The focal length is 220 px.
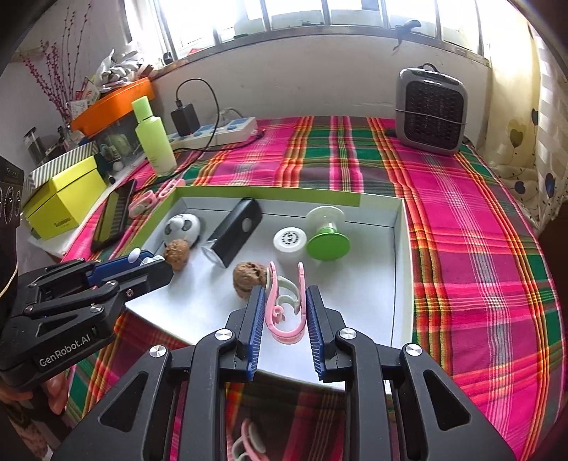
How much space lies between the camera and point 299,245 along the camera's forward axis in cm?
16.6

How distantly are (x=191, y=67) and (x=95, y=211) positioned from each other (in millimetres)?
443

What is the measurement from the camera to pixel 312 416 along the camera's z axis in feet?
0.329

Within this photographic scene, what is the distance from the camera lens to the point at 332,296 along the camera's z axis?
0.154 m

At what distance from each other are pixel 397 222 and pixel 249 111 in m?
0.503

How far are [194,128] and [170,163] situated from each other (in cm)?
12.5

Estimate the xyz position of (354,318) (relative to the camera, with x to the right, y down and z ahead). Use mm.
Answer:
(50, 56, 140)

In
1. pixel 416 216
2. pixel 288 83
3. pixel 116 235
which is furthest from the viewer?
pixel 288 83

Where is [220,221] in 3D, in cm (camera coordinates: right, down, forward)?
(-6.7, -1.8, 22.8)

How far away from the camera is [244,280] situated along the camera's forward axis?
14.6cm

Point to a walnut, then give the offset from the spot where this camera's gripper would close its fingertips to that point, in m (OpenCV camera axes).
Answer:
(249, 278), offset (-0.024, -0.009, 0.016)

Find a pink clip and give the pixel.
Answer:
[287,305]

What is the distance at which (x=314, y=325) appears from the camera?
0.282ft

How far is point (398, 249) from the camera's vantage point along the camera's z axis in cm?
15.8

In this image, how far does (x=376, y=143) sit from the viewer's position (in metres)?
0.303

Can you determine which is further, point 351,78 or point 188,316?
point 351,78

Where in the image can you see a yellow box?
(60,197)

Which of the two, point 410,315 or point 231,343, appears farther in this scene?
point 410,315

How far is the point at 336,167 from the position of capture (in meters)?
0.263

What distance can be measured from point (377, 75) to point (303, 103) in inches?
7.94
